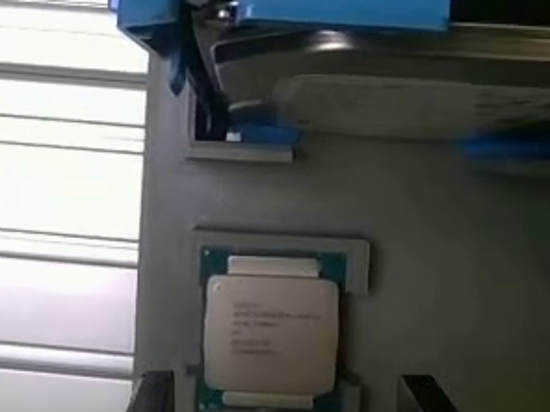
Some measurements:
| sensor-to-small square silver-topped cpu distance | 231 mm |
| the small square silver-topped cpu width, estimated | 42 mm |
